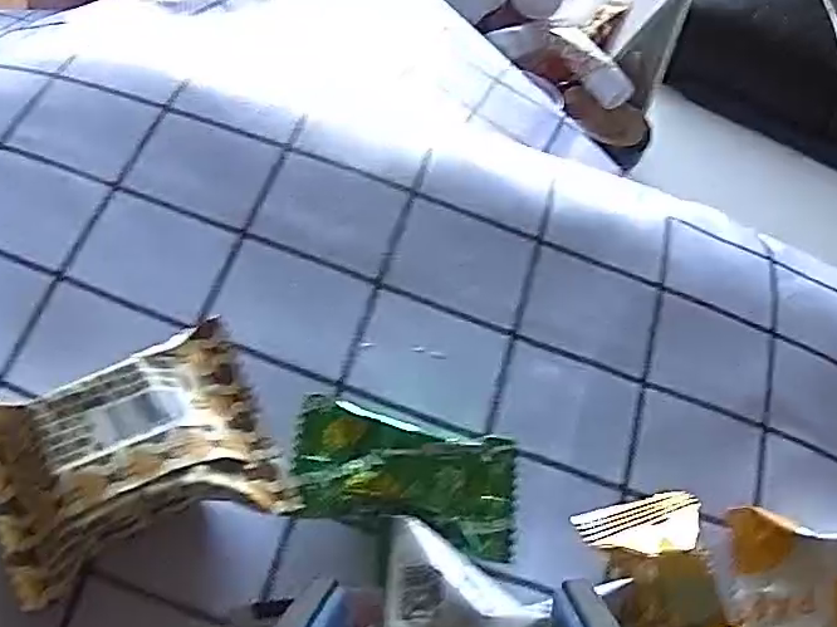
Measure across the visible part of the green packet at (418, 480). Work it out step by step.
True size ≈ 5.7 cm
Opposite edges: (292, 450), (517, 504)
Size in the image = sqrt((517 - 292)^2 + (504 - 450)^2) = 231 px
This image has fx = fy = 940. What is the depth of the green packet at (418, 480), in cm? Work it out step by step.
Distance = focal length * true size / size in the image = 940 * 5.7 / 231 = 23.2 cm
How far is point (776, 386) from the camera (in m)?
0.287
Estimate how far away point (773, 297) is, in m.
0.304
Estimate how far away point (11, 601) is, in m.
0.192
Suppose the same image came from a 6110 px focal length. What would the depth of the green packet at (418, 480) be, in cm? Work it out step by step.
Distance = focal length * true size / size in the image = 6110 * 5.7 / 231 = 150.8 cm
